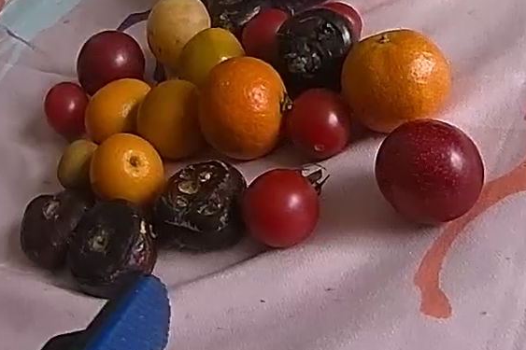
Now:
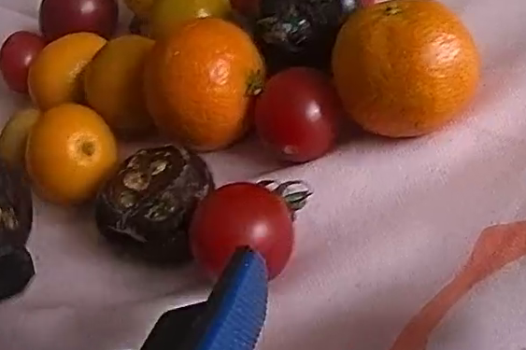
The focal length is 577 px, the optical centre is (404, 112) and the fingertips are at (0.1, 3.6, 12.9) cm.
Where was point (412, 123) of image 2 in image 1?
[405, 120]
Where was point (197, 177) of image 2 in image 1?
[235, 181]
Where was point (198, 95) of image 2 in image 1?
[248, 114]
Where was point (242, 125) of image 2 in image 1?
[278, 135]
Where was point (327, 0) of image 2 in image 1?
[331, 37]
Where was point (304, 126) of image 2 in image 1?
[327, 130]
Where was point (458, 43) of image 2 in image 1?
[434, 58]
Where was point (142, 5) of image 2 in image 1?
[172, 54]
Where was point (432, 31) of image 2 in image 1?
[415, 51]
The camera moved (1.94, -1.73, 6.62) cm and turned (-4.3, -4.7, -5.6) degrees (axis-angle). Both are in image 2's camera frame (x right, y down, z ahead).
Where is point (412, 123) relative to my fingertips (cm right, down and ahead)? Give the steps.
In image 1: (405, 120)
Lens distortion: small
Corrected for the turn = (405, 120) rotated by (4.3, 4.7, 5.6) degrees = (454, 79)
Shift in y = 79 - 123 = -44 px
Pixels from centre = 79 - 112 = -33 px
Depth = (focal length · move down - pixels from centre · move ahead) / shift = (577 · (-1.73) - (-33) · 6.62) / (-44) = (-998.21 - (-218.46)) / (-44) = -779.75 / (-44) = 17.7 cm
Right of the camera = (x - centre x) · depth / focal length = (412 - 404) · 17.7 / 577 = 0.2 cm
Down from the camera = (y - centre y) · depth / focal length = (123 - 112) · 17.7 / 577 = 0.3 cm
Offset = (right, down, depth) - fingertips = (0.2, 0.3, 17.7) - (0.1, 3.6, 12.9) = (0.1, -3.3, 4.8) cm
Between the fingers? no
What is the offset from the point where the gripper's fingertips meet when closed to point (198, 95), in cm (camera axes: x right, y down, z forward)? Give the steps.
In image 1: (248, 114)
Lens distortion: small
Corrected for the turn = (248, 114) rotated by (4.3, 4.7, 5.6) degrees = (300, 58)
Shift in x = 300 - 198 = 102 px
Pixels from centre = 300 - 404 = -104 px
Depth = (focal length · move right - pixels from centre · move ahead) / shift = (577 · 1.94 - (-104) · 6.62) / 102 = (1119.38 - (-688.48)) / 102 = 1807.86 / 102 = 17.7 cm
Right of the camera ≈ -6.6 cm
Down from the camera ≈ -0.5 cm
Offset = (right, down, depth) - fingertips = (-6.6, -0.5, 17.7) - (0.1, 3.6, 12.9) = (-6.7, -4.1, 4.8) cm
Between the fingers? no
